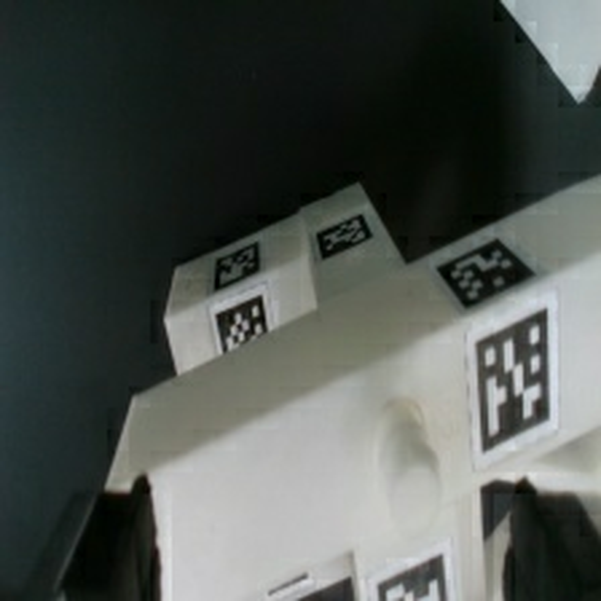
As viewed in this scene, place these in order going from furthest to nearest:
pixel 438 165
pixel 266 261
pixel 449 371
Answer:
1. pixel 438 165
2. pixel 266 261
3. pixel 449 371

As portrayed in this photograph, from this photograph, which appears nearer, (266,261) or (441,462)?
(441,462)

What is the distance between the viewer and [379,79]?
193 mm

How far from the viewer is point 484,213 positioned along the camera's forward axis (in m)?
0.211

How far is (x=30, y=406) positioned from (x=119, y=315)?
51 mm

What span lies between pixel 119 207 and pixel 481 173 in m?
0.171

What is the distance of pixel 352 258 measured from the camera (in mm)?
157

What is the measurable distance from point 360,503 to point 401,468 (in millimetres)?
20

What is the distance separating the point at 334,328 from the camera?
0.125m

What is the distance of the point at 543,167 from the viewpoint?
0.684ft

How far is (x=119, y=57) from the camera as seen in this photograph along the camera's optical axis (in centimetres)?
18.0

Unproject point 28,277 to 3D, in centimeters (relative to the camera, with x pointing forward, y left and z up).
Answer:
(19.4, 12.6, 0.5)

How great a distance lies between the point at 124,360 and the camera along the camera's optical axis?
0.207m

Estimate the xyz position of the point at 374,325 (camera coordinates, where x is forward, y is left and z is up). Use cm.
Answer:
(12.1, -2.0, -0.5)

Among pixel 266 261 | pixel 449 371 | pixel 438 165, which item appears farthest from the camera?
pixel 438 165

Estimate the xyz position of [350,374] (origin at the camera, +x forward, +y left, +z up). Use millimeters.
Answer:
(110, -12, -12)

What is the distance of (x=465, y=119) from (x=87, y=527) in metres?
0.184

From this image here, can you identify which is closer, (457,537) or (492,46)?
(457,537)

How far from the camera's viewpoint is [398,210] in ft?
0.676

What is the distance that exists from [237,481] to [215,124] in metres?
0.108

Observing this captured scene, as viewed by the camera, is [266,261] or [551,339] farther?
[266,261]

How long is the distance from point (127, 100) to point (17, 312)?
78mm

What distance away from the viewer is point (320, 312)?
13.3 cm
